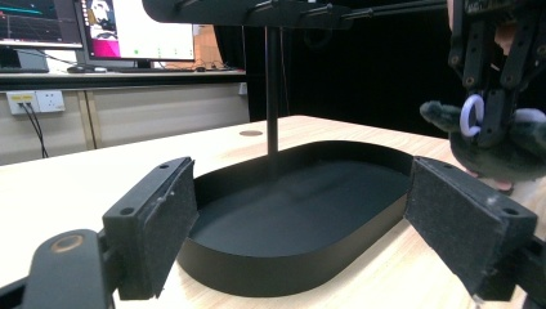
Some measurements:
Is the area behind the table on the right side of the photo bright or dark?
The area behind the table on the right side is very dark.

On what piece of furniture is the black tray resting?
The black tray is resting on a light wood-coloured table.

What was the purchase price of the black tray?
The purchase price of the black tray cannot be determined from the photo.

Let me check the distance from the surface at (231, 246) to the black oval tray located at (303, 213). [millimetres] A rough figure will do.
roughly 80 millimetres

